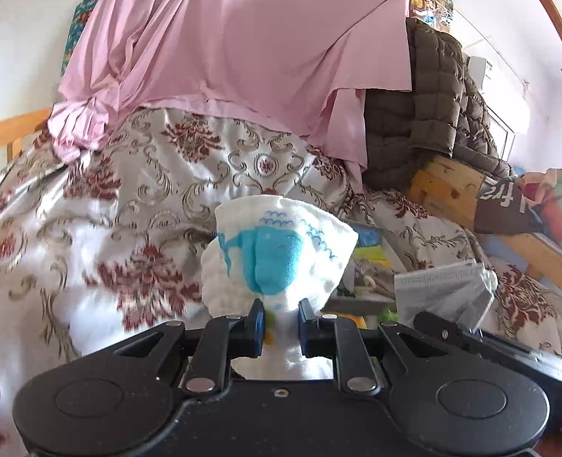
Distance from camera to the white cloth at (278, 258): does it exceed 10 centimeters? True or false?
true
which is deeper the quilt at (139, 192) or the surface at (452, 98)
the surface at (452, 98)
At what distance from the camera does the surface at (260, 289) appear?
around 13.9 centimeters
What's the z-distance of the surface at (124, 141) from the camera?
around 54.8 centimeters
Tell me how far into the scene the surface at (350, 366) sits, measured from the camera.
around 6.5 centimeters
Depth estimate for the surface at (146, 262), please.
around 36.5 centimeters
